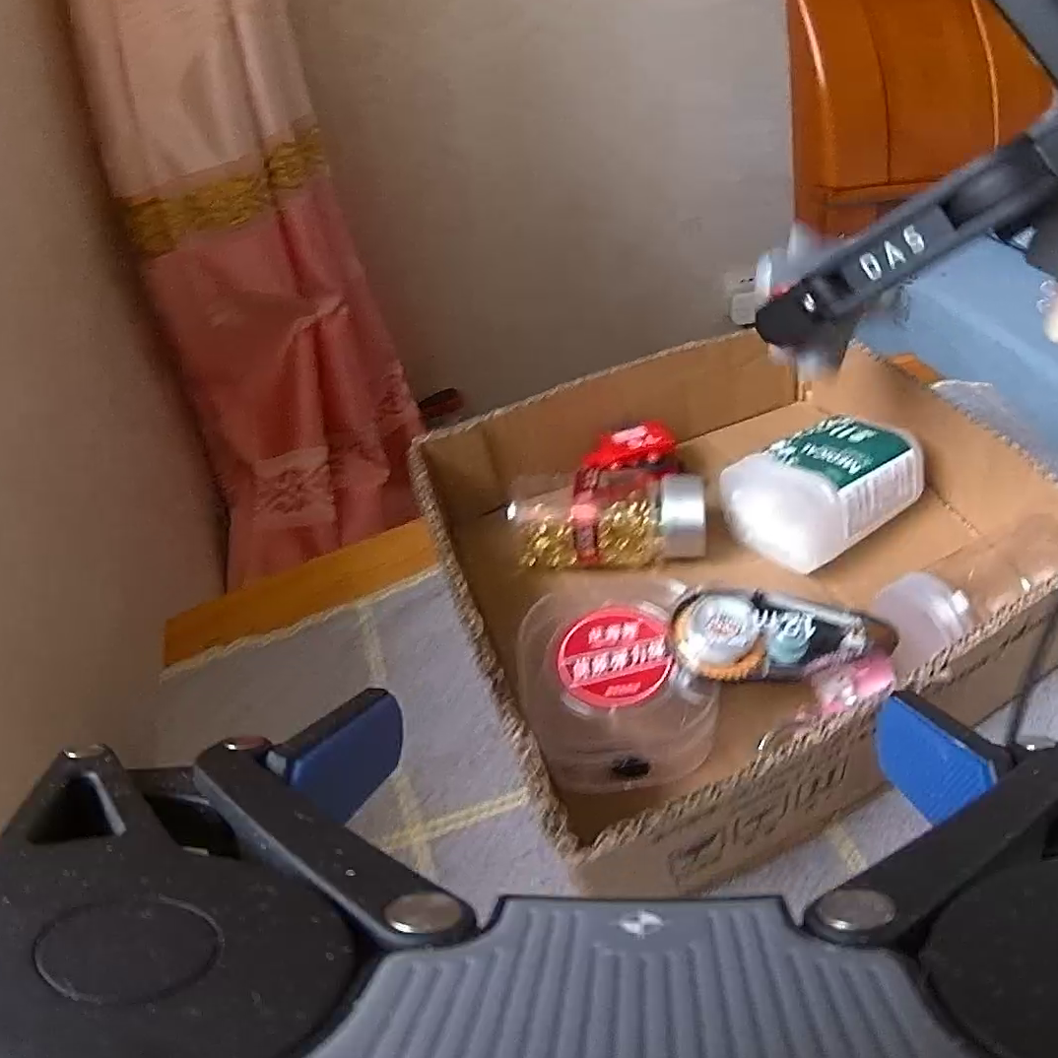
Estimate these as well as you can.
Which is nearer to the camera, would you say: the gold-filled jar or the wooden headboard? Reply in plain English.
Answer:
Between the wooden headboard and the gold-filled jar, the nearer to the camera turns out to be the gold-filled jar.
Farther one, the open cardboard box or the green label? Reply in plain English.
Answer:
Comparing the green label and the open cardboard box, the more distant object is the green label.
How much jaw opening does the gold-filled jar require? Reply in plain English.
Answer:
The gold-filled jar is approximately 4.6 cm in width.
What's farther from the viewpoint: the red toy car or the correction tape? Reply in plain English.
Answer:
Out of the red toy car and the correction tape, the one further from the camera is the red toy car.
